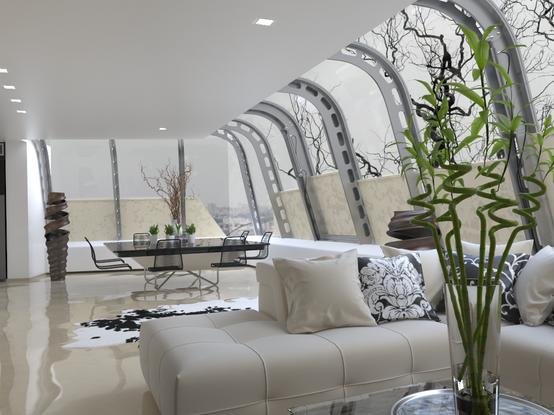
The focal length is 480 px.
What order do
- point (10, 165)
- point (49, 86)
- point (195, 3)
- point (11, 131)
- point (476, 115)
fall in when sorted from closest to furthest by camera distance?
point (195, 3) < point (476, 115) < point (49, 86) < point (11, 131) < point (10, 165)

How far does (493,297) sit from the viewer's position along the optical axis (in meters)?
1.70

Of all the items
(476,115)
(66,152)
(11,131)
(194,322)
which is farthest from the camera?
(66,152)

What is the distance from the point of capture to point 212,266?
7.84 metres

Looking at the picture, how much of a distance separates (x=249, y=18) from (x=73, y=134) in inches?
254

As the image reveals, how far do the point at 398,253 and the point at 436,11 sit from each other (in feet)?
8.69

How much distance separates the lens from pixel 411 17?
16.3 ft

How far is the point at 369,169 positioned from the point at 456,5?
318 centimetres

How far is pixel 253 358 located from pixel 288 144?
658 cm

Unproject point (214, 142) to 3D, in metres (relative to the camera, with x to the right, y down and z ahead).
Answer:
(-1.49, -1.54, 11.41)

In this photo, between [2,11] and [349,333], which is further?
[2,11]

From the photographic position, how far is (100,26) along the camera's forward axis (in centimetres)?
418

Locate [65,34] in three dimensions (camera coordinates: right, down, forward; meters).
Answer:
(-1.92, -1.57, 4.35)

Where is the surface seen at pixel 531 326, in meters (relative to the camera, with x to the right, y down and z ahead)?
(1.54, 0.73, 2.92)

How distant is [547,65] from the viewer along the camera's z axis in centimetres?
427

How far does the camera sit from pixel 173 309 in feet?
20.7

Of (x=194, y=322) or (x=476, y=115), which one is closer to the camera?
(x=194, y=322)

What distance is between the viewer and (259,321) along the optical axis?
3.30 m

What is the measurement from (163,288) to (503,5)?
6513 millimetres

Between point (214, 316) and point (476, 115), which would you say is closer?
point (214, 316)

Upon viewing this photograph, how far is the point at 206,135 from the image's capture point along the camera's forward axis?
9817mm

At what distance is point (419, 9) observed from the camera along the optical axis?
4.79 metres

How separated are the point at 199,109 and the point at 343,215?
2949mm
